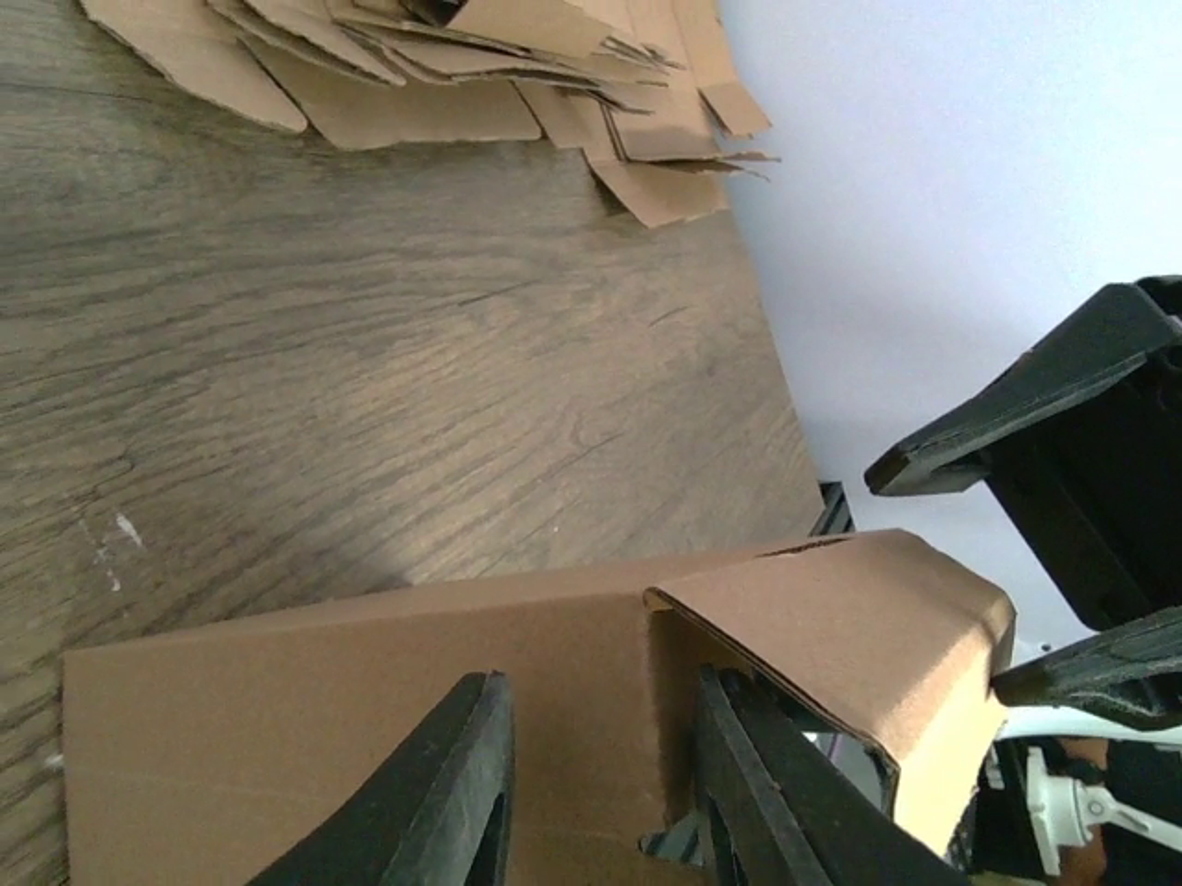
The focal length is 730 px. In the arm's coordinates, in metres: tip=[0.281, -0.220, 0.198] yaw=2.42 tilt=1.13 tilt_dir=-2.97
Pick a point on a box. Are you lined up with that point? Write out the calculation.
Box: at (215, 739)
Where the gripper would land if lowered straight down: (586, 713)
Error right in the image ≈ -0.001 m
Error up in the image ≈ -0.005 m
Image right, in the arm's axes = (cos(yaw), sin(yaw)) = (cos(2.42), sin(2.42)) = (-0.751, 0.661)
Image up, in the arm's axes = (-sin(yaw), cos(yaw)) = (-0.661, -0.751)
Move = error right * image right + error up * image up = -0.001 * (-0.751, 0.661) + (-0.005) * (-0.661, -0.751) = (0.004, 0.003) m
New position = tip + move = (0.281, -0.220) + (0.004, 0.003) = (0.285, -0.217) m
Length of the move = sqrt(0.004^2 + 0.003^2) = 0.005 m
Lined up (within 0.02 m)? 0.005 < 0.02, so yes
